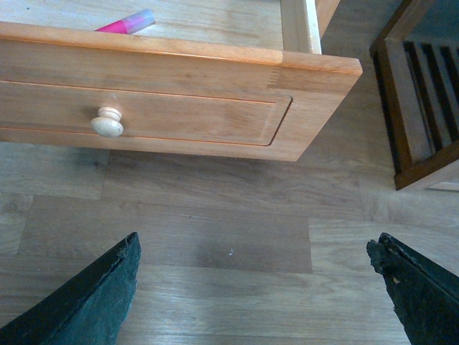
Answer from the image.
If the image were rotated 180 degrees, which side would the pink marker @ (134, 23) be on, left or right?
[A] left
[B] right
[B]
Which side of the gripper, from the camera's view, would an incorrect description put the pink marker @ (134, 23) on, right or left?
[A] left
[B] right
[B]
